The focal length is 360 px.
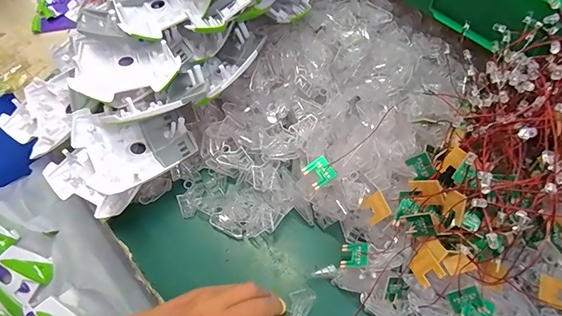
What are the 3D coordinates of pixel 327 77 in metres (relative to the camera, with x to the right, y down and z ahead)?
(0.052, -0.089, 0.403)

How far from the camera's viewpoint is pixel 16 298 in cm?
53.7

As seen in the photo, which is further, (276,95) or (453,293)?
(276,95)

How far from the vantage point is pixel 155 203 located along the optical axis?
1.288ft

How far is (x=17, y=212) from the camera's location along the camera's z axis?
609 mm

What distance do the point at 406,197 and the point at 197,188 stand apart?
0.714ft

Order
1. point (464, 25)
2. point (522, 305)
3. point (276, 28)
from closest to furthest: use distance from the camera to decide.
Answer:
1. point (522, 305)
2. point (464, 25)
3. point (276, 28)

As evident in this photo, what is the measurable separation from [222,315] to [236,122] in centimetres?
20.1

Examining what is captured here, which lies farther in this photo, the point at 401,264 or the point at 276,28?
the point at 276,28

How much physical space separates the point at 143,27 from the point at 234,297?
28.5 centimetres

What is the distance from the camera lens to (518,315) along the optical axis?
0.319 m

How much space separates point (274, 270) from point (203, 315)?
0.330 ft

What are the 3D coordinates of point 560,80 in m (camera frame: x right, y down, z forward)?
(0.221, -0.061, 0.289)

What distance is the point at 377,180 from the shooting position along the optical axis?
1.136 ft

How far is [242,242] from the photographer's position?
381 millimetres

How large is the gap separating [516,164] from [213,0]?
1.111ft

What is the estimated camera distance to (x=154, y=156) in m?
0.385

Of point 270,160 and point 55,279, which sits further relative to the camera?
point 55,279

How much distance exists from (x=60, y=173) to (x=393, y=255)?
356 millimetres

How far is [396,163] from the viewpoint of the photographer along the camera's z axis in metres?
0.342

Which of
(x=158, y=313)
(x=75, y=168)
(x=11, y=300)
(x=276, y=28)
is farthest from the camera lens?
(x=11, y=300)

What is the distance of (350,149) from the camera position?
34.5cm

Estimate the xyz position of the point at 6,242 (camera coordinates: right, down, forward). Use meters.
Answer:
(-0.437, 0.135, 0.573)
